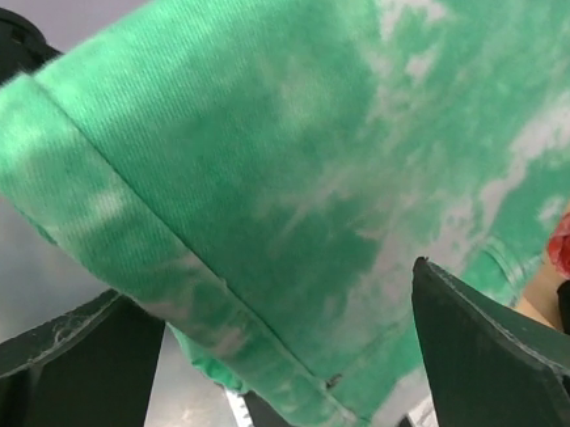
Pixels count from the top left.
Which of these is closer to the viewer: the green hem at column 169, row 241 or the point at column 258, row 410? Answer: The nearer to the camera, of the green hem at column 169, row 241 and the point at column 258, row 410, is the green hem at column 169, row 241.
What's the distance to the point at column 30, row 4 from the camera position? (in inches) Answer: The z-distance from the camera to the point at column 30, row 4 is 23in.
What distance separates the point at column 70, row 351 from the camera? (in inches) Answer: The point at column 70, row 351 has a depth from the camera of 3in.
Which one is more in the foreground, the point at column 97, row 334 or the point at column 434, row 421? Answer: The point at column 97, row 334 and the point at column 434, row 421 differ in depth, and the closer of them is the point at column 97, row 334.
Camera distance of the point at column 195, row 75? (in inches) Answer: The point at column 195, row 75 sits 4in from the camera.
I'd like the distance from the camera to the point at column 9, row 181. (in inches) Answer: The camera sees the point at column 9, row 181 at a depth of 3in.
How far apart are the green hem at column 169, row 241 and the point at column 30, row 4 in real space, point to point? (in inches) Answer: The distance separating the green hem at column 169, row 241 and the point at column 30, row 4 is roughly 24in.
